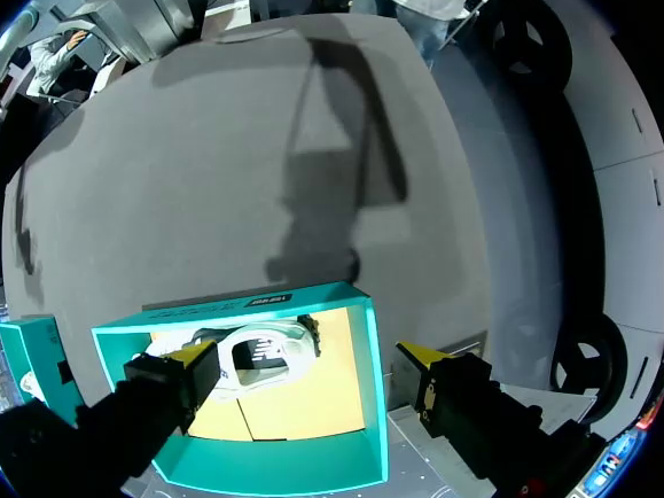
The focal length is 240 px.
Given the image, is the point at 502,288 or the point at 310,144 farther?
the point at 502,288

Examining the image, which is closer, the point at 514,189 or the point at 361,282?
the point at 361,282

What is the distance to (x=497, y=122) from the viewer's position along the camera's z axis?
1.354 metres

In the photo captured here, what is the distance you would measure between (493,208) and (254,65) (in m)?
1.508

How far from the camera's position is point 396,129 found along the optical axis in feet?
1.269

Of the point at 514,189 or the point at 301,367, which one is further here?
the point at 514,189

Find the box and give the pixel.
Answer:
(337, 473)

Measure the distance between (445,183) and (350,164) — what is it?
0.176 m

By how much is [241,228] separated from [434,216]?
0.316 metres

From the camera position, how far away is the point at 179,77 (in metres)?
0.348

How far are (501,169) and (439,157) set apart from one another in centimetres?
141.5

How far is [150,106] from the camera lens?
341 millimetres

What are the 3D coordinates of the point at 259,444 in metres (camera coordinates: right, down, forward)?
(-0.128, 0.360, 0.325)

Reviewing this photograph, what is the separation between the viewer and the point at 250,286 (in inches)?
13.94

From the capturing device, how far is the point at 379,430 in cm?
23.4

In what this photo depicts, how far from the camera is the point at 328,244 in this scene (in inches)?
14.49

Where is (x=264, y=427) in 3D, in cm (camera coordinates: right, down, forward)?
(-11.7, 32.1, 33.8)

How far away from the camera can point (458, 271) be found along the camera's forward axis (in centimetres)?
38.9
